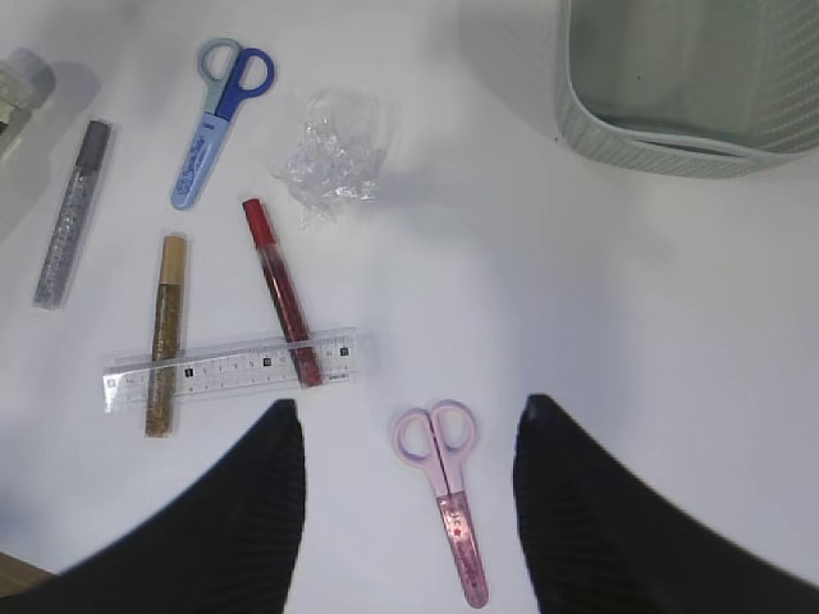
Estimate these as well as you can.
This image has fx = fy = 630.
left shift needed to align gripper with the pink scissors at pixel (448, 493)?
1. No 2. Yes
1

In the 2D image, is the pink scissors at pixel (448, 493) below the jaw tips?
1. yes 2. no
1

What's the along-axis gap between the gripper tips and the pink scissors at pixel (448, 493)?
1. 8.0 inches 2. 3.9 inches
1

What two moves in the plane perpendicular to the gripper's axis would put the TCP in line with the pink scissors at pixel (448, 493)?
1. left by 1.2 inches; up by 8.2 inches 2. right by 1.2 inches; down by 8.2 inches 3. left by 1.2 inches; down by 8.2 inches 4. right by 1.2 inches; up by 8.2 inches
2

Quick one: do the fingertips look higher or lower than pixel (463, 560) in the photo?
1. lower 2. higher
2

